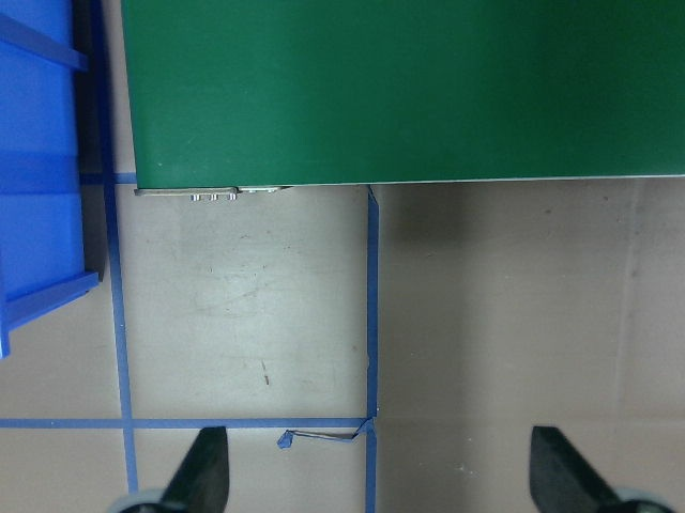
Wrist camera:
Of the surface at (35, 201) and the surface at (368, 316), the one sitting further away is the surface at (368, 316).
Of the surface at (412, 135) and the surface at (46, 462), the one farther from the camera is the surface at (46, 462).
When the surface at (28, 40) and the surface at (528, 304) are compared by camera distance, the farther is the surface at (528, 304).
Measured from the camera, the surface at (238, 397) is 49 centimetres away.
